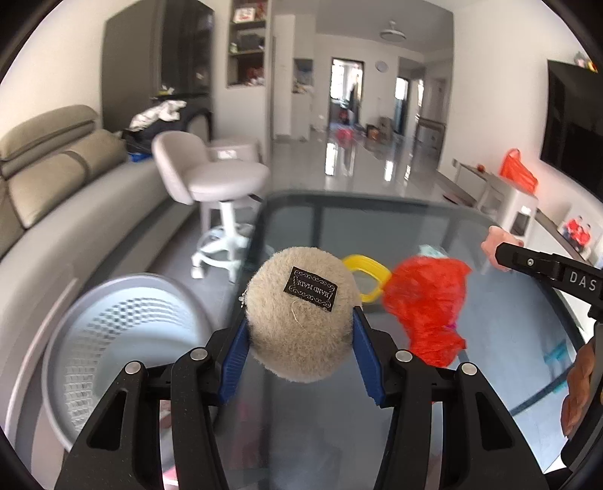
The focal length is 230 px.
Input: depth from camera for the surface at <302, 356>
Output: About 9.6 cm
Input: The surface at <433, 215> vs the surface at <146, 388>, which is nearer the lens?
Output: The surface at <146, 388>
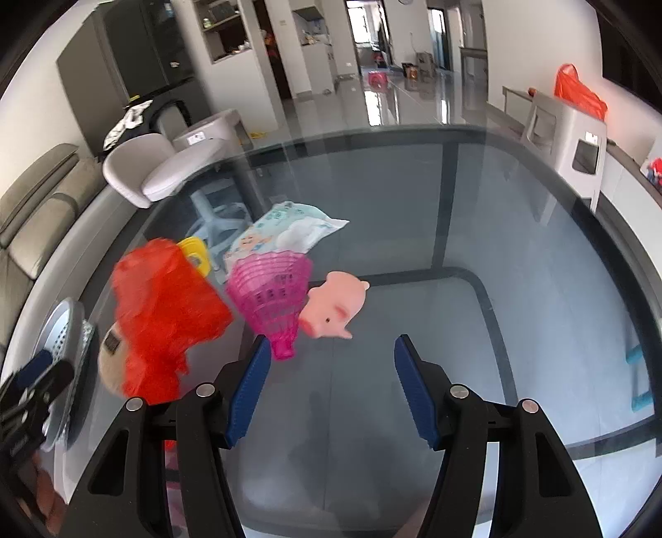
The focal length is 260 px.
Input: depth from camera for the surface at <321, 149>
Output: About 40.8 cm
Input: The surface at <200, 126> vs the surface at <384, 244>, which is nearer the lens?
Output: The surface at <384, 244>
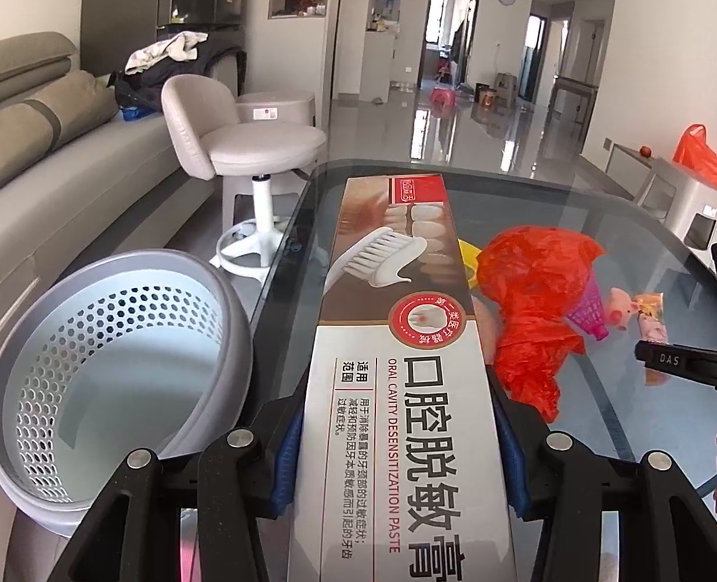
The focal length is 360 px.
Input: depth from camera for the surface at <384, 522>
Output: About 7.0 cm
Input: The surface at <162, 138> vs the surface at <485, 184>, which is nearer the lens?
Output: The surface at <485, 184>
